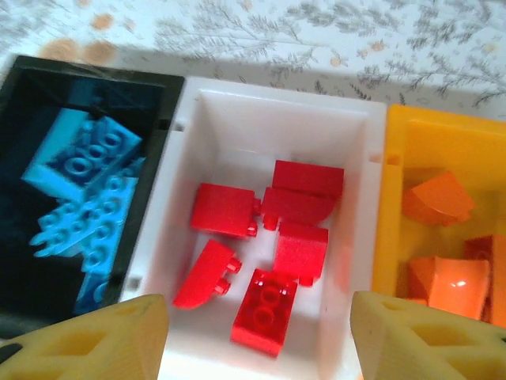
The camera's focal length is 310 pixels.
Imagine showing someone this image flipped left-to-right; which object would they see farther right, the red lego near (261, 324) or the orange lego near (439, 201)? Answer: The red lego
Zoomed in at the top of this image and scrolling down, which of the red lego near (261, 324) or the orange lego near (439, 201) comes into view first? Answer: The orange lego
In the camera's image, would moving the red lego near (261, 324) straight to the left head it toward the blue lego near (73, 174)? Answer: Yes
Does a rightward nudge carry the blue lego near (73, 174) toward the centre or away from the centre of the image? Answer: Toward the centre
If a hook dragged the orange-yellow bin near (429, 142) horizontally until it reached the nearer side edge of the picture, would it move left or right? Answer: Right
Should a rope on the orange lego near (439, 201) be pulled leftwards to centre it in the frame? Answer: Yes
